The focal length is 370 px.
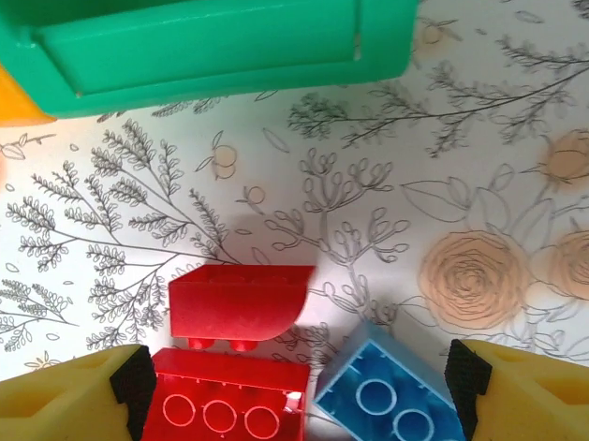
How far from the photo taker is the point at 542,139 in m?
0.130

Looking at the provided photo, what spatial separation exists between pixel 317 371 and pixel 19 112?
0.476 ft

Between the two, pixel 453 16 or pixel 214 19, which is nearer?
pixel 214 19

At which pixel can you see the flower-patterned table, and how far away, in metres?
[462, 183], 0.135 metres

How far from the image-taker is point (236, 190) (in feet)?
0.488

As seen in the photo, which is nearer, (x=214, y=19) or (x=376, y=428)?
(x=214, y=19)

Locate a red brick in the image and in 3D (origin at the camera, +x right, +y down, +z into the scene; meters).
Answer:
[223, 405], at (-0.027, 0.071, 0.138)

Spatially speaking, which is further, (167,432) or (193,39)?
(167,432)

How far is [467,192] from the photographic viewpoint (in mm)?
135

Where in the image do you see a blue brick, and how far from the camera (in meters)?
[387, 400], 0.126 meters

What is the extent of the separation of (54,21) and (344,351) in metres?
0.145

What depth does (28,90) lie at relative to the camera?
0.373 ft

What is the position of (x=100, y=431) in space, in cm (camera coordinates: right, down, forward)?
(-3.8, 4.1, 7.0)

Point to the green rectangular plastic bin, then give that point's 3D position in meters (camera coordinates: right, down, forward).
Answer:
(218, 42), at (-0.022, -0.053, 0.107)

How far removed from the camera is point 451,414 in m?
0.128

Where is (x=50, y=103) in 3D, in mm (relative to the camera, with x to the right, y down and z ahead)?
(-79, -38, 118)

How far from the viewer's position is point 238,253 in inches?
5.93

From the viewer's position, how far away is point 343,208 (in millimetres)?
143

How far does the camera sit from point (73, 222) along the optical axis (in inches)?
6.34

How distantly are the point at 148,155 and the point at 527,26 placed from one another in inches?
5.99

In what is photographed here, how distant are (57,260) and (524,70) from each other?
206mm
